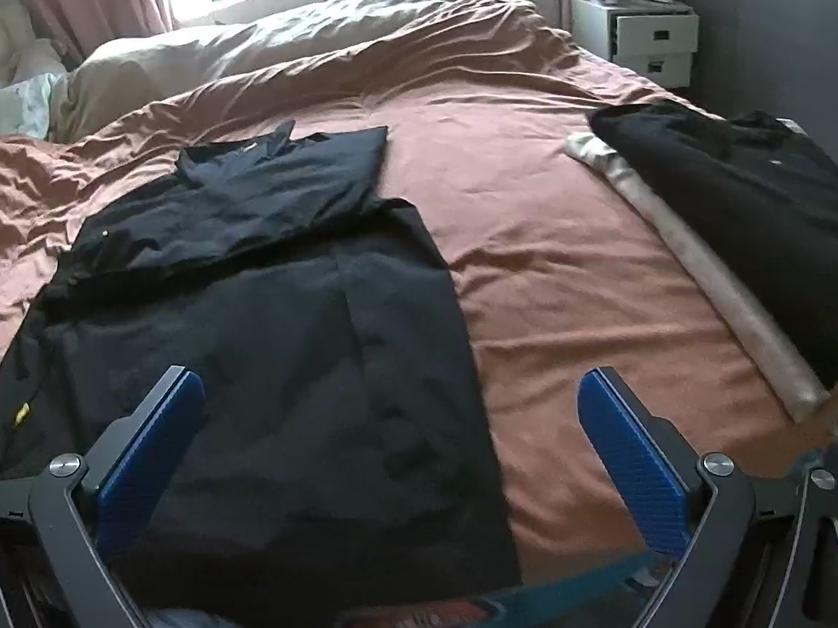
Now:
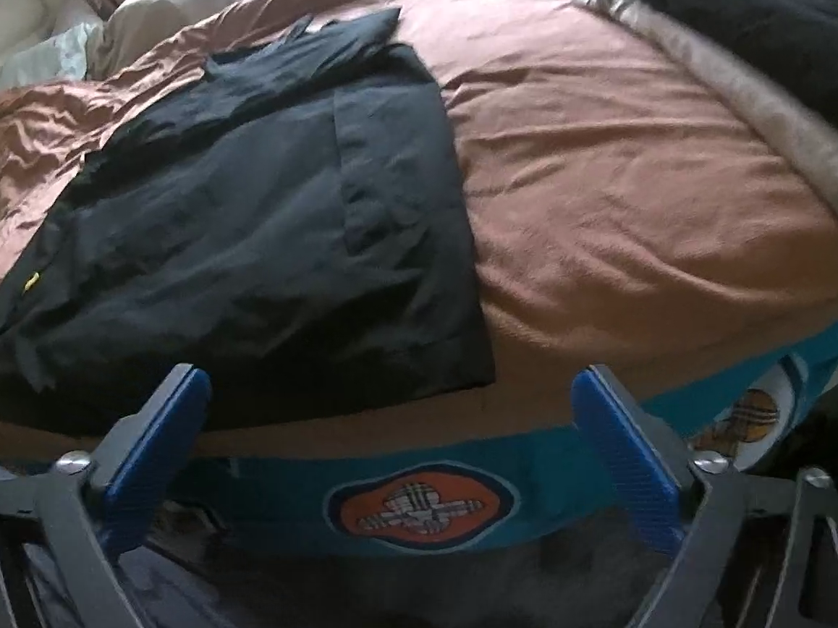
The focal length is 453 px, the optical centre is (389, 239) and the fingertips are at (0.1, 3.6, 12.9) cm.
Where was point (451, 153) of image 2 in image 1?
[471, 366]
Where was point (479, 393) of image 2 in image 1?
[503, 588]
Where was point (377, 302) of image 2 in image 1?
[423, 525]
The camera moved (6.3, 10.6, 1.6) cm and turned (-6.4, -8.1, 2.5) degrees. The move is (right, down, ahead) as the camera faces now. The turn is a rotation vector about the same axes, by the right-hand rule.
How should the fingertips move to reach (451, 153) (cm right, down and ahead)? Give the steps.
Match in image 1: (471, 366)
Lens distortion: small
Corrected for the turn = (471, 366) rotated by (6.4, 8.1, -2.5) degrees = (541, 311)
Parallax in y = 311 − 153 = 158 px
Pixels from centre = 311 − 239 = 72 px
Depth = (focal length × move down − pixels from centre × move ahead) ÷ parallax = (453 × 10.6 − 72 × 1.6) ÷ 158 = (4801.8 − 115.2) ÷ 158 = 4686.6 ÷ 158 = 29.7 cm
Right of the camera ≈ 4.2 cm
Down from the camera ≈ -5.7 cm
From the fingertips = (right, down, depth) − fingertips = (4.2, -5.7, 29.7) − (0.1, 3.6, 12.9) = (4.1, -9.3, 16.8) cm
Between the fingers? no
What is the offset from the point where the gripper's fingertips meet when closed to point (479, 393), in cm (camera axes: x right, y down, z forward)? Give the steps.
Match in image 1: (503, 588)
Lens distortion: too large to triangulate
Depth ≈ 18.9 cm
Right of the camera ≈ 4.0 cm
Down from the camera ≈ 6.8 cm
From the fingertips = (right, down, depth) − fingertips = (4.0, 6.8, 18.9) − (0.1, 3.6, 12.9) = (3.9, 3.2, 6.0) cm
Between the fingers? no
